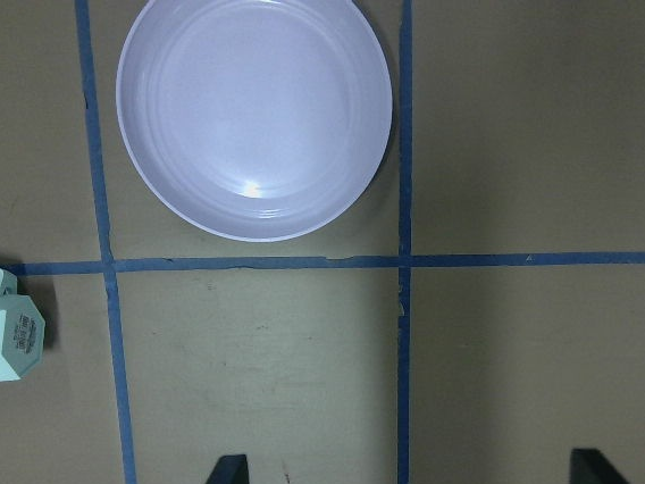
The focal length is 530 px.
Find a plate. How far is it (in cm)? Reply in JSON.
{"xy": [254, 102], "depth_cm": 40.4}
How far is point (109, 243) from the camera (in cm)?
42.8
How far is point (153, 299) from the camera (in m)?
0.44
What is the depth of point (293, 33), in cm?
39.4
